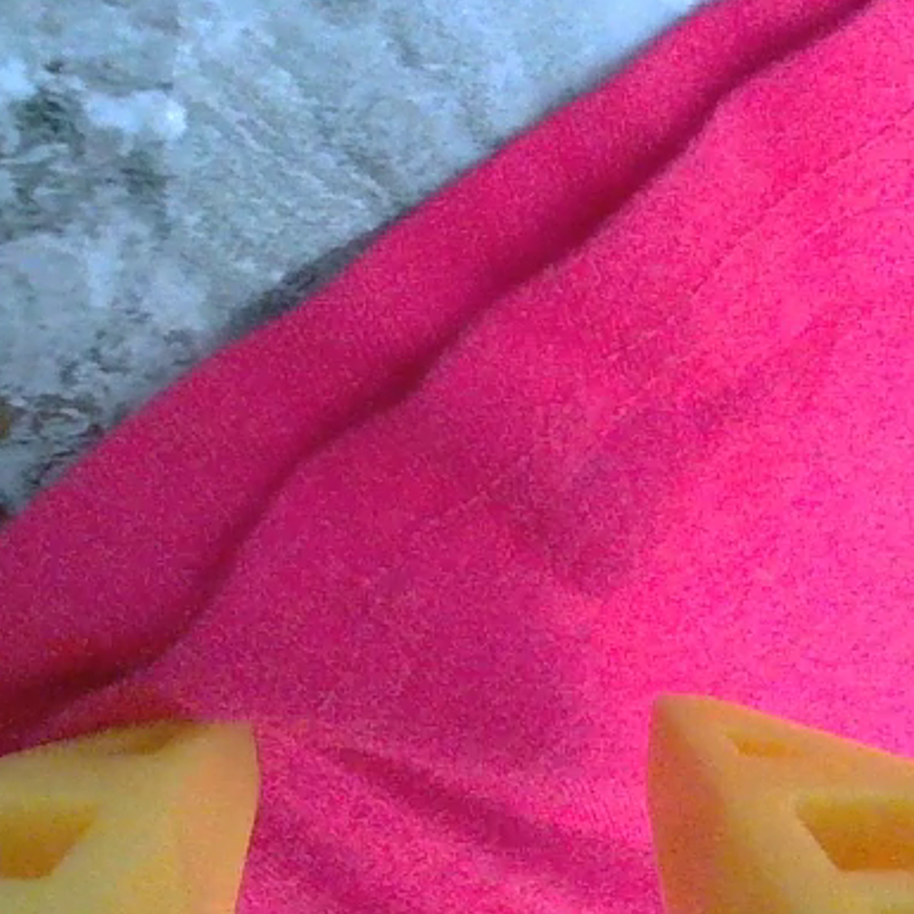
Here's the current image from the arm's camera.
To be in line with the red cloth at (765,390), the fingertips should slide 3.9 centimeters right.
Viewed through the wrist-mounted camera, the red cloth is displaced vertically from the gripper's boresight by 2.4 centimeters up.
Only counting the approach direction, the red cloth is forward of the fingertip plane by 3.4 centimeters.
